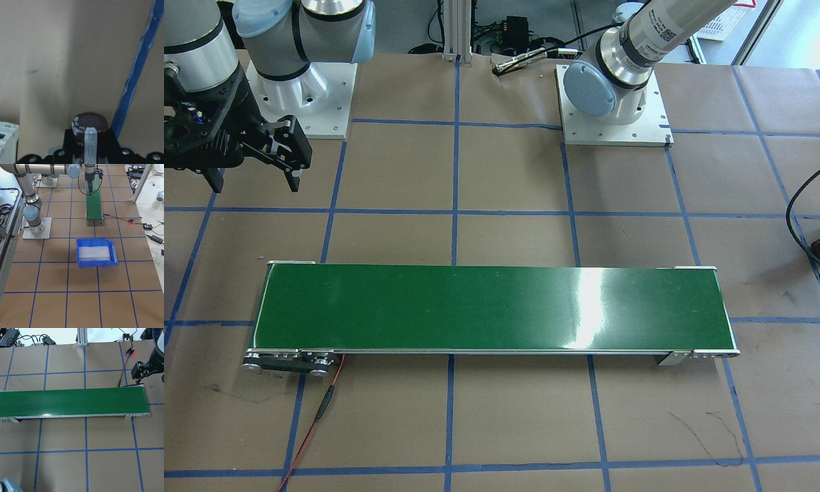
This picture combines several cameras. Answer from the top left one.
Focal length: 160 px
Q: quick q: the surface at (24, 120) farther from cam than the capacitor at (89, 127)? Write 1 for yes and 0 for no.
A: 1
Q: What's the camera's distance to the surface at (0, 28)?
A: Depth: 12.8 cm.
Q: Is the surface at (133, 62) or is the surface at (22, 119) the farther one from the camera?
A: My answer is the surface at (22, 119).
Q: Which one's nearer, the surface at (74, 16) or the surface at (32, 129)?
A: The surface at (74, 16) sits closer.
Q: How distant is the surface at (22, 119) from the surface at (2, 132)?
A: Roughly 2.2 cm.
